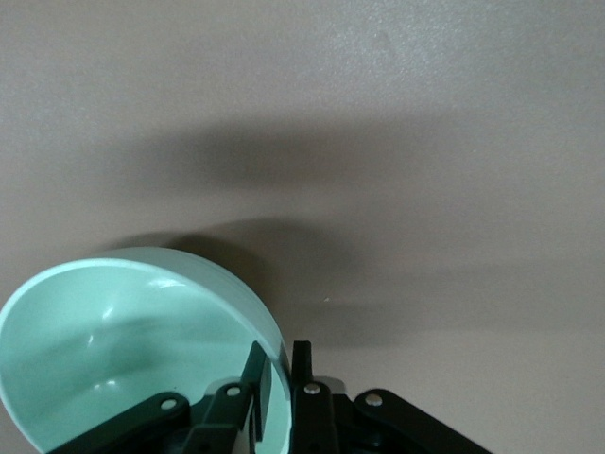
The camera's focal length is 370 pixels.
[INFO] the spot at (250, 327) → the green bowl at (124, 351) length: 10 centimetres
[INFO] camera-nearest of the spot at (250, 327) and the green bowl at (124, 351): The spot at (250, 327)
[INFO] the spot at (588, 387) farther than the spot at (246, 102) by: 3 centimetres
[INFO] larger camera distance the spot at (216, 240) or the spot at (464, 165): The spot at (216, 240)
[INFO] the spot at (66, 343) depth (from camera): 17 centimetres
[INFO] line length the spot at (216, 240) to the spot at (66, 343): 9 centimetres
